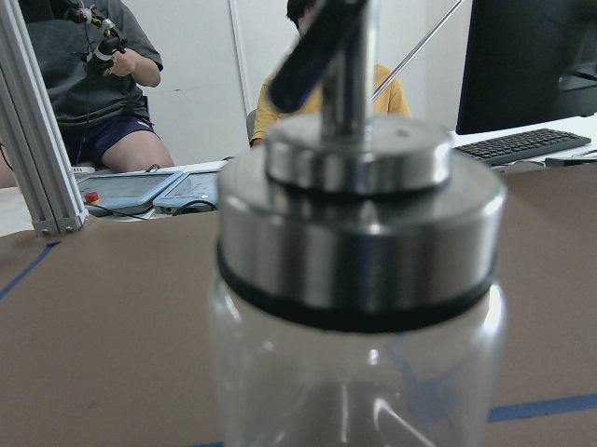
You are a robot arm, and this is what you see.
Input: From where this photo was taken, how far away is the spot at [80, 340]? Use cm.
Output: 37.4
Input: I'd like the distance from the camera to the spot at [232, 244]. Use cm.
Output: 29.7
Input: The spot at [151, 204] from the spot at [270, 94], distance? Use cm.
Output: 78.6
Input: Could you figure out which of the spot at [498, 107] and the spot at [219, 410] is farther away?
Output: spot at [498, 107]
Input: So how much further back is the spot at [115, 156] than the spot at [151, 204], then? Use cm.
Output: 55.3
Input: what depth is the spot at [270, 94] at
Use cm.
Output: 22.1
